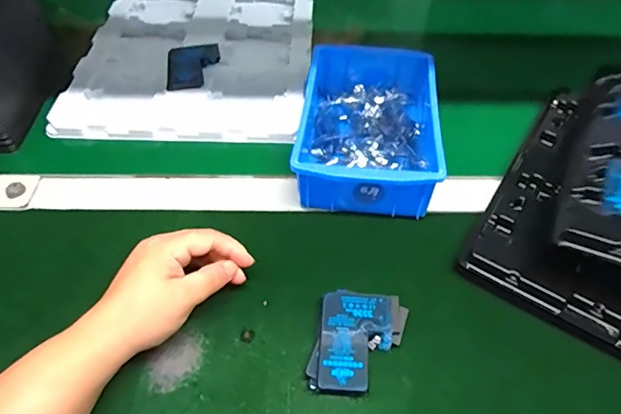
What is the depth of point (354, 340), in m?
0.34
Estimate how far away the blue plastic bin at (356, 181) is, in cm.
46.8
